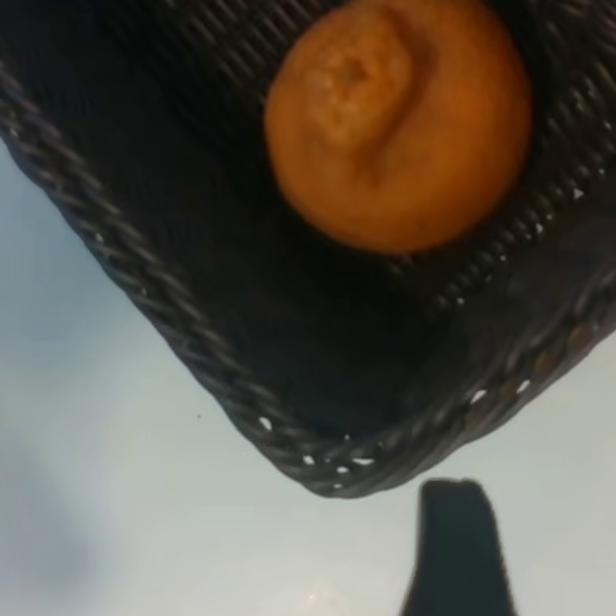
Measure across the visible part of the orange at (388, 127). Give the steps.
True size ≈ 9.5 cm
Endpoints: (285, 196), (514, 44)
Size in the image = √((514 - 285)² + (196 - 44)²) = 275 px
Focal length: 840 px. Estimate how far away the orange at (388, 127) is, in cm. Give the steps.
Depth = focal length × true size / size in the image = 840 × 9.5 / 275 = 29.0 cm
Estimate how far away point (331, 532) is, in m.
0.330
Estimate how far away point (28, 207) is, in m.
0.372
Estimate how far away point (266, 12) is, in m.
0.340
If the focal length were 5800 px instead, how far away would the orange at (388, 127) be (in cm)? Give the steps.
Depth = focal length × true size / size in the image = 5800 × 9.5 / 275 = 200.4 cm
